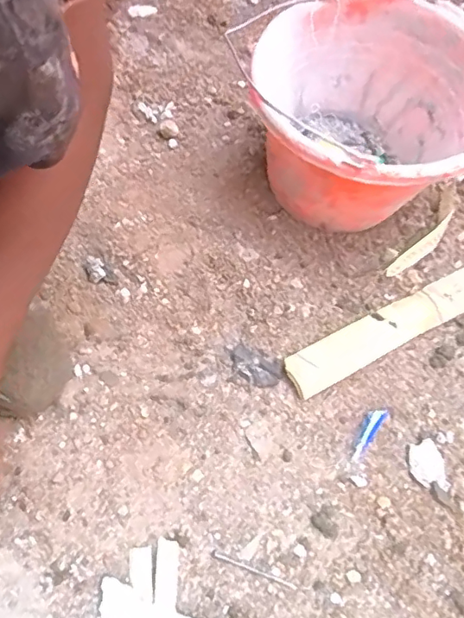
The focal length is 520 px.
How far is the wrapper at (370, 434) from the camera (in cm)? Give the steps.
Edges: (383, 409), (351, 461)
True size ≈ 5.7 cm
Size in the image = sqrt((383 - 351)^2 + (461 - 409)^2) = 61 px
Distance = focal length * true size / size in the image = 520 * 5.7 / 61 = 48.6 cm
